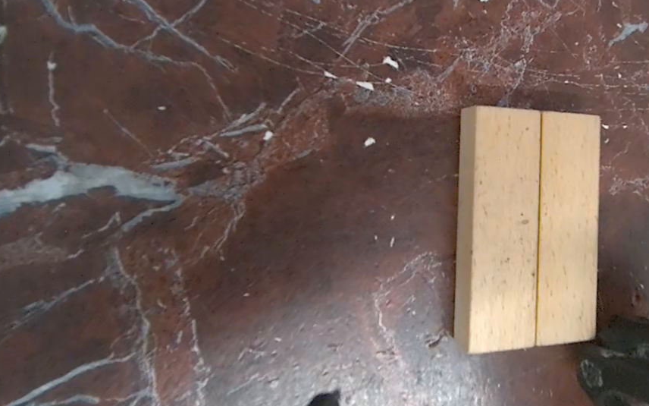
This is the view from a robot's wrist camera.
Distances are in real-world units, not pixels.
As the crow flies, point (x=500, y=142) to point (x=212, y=76) is 3.5in.
The depth of point (x=212, y=76) is 6.4in.
Between point (x=239, y=112) and point (x=621, y=277), the distance is 6.0in.
The distance between the lens and point (x=304, y=393) is 6.8in.
Going straight from point (x=242, y=297) to point (x=627, y=333) covers 5.3in.
The camera sees point (x=500, y=142) at a depth of 6.3in.
